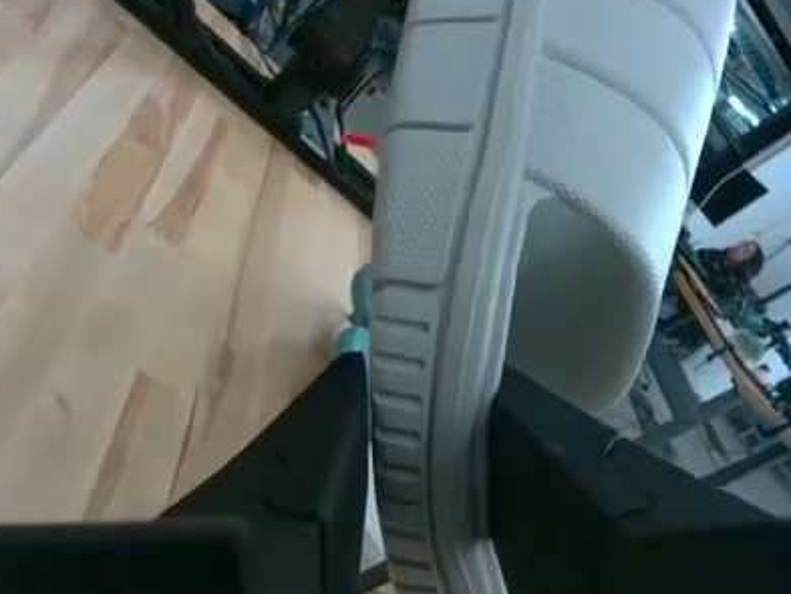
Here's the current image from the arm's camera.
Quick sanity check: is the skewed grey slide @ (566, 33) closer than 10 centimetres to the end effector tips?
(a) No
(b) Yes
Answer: b
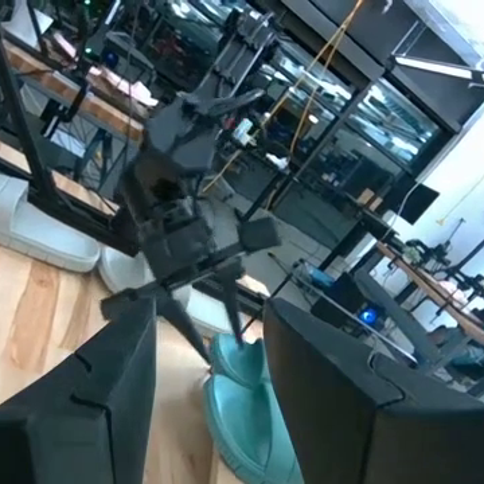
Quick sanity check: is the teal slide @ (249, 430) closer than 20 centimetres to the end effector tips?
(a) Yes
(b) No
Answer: b
